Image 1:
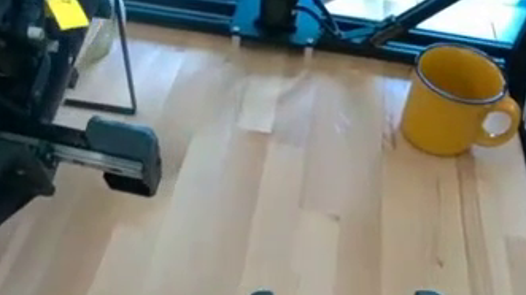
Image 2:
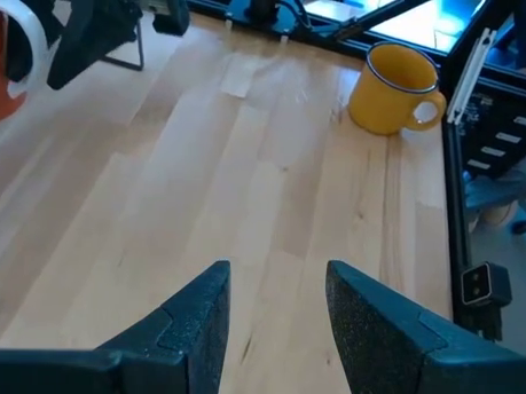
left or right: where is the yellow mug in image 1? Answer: right
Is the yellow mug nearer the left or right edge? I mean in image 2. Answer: right
